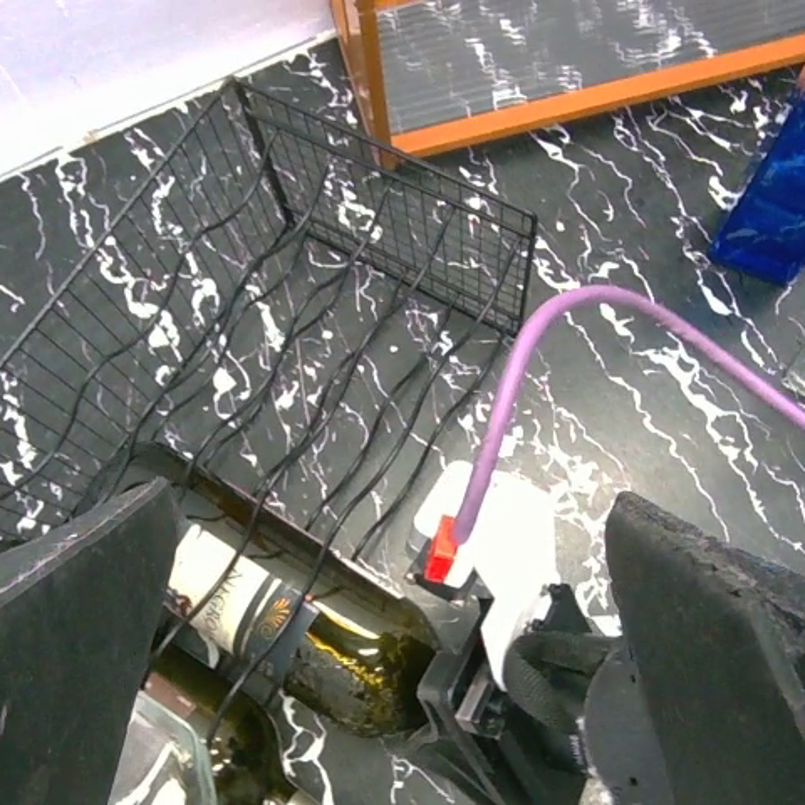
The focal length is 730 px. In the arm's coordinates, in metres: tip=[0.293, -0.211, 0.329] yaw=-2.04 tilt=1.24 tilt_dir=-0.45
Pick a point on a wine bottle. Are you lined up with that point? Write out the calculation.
Wine bottle: at (186, 686)
Where the gripper would land if it went straight down: (420, 622)
Error right in the image: about -0.121 m
Error up in the image: about -0.038 m
Image right, in the arm's axes = (cos(yaw), sin(yaw)) = (cos(-2.04), sin(-2.04)) = (-0.452, -0.892)
Image up, in the arm's axes = (-sin(yaw), cos(yaw)) = (0.892, -0.452)
Move = error right * image right + error up * image up = -0.121 * (-0.452, -0.892) + (-0.038) * (0.892, -0.452) = (0.021, 0.125) m
Target = tip + move = (0.293, -0.211) + (0.021, 0.125) = (0.314, -0.086) m
Distance to move = sqrt(0.021^2 + 0.125^2) = 0.127 m
Lined up (within 0.02 m)? 0.127 >= 0.02, so no
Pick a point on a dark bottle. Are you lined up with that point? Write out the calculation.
Dark bottle: at (349, 658)
Where the gripper would land if it went straight down: (420, 622)
Error right in the image: about -0.033 m
Error up in the image: about -0.025 m
Image right, in the arm's axes = (cos(yaw), sin(yaw)) = (cos(-2.04), sin(-2.04)) = (-0.452, -0.892)
Image up, in the arm's axes = (-sin(yaw), cos(yaw)) = (0.892, -0.452)
Move = error right * image right + error up * image up = -0.033 * (-0.452, -0.892) + (-0.025) * (0.892, -0.452) = (-0.007, 0.041) m
Target = tip + move = (0.293, -0.211) + (-0.007, 0.041) = (0.286, -0.170) m
Distance to move = sqrt((-0.007)^2 + 0.041^2) = 0.042 m
Lined up (within 0.02 m)? 0.042 >= 0.02, so no
